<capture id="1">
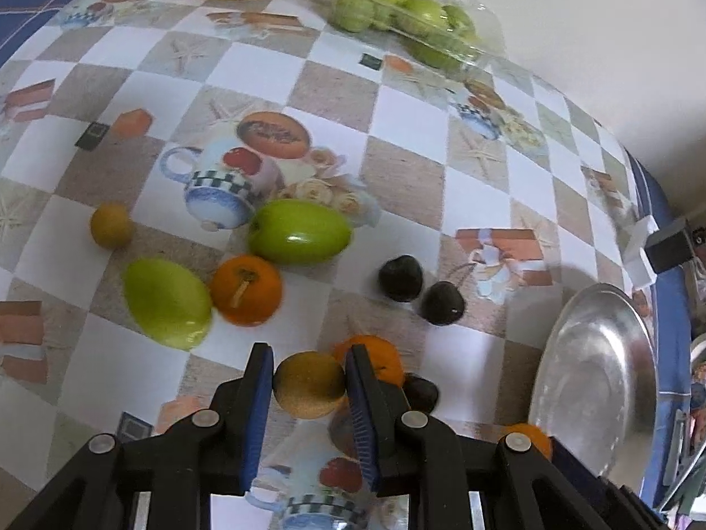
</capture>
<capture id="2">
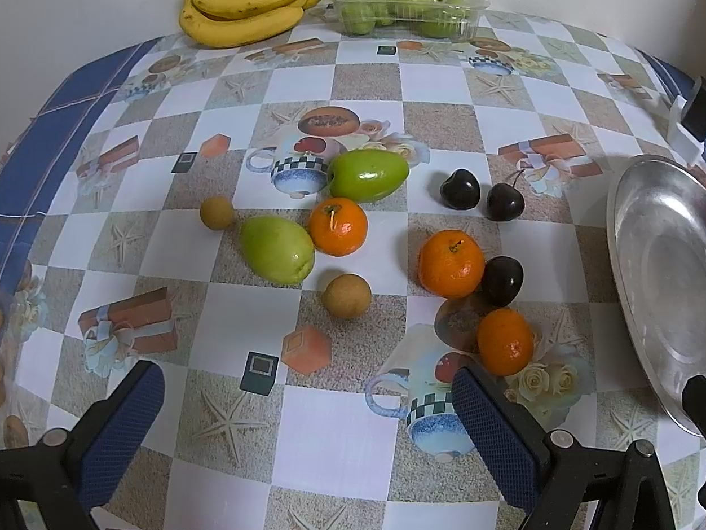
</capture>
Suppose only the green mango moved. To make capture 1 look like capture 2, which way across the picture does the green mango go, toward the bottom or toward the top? toward the top
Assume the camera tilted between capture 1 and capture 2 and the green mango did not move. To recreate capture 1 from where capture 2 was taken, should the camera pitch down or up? up
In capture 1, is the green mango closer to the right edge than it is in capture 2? no
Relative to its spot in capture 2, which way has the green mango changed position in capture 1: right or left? left
